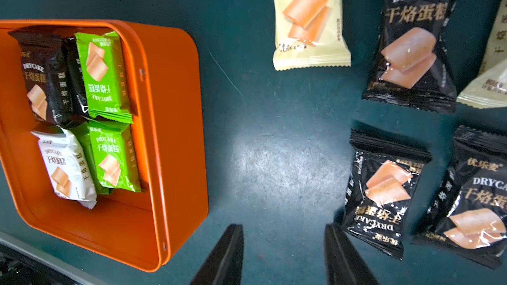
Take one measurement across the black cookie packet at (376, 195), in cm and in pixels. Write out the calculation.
Real size ≈ 7.5 cm
Edges: (363, 240), (392, 142)
Apparent size = √((392 − 363)² + (240 − 142)²) = 102 px
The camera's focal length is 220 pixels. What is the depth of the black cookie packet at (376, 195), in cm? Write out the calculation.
Distance from the camera = focal length × real size / apparent size = 220 × 7.5 / 102 = 16.2 cm
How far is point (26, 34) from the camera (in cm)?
20.0
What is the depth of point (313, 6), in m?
0.14
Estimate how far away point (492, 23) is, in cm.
12.8
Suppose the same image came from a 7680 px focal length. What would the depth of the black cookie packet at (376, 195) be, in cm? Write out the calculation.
Distance from the camera = focal length × real size / apparent size = 7680 × 7.5 / 102 = 564.7 cm
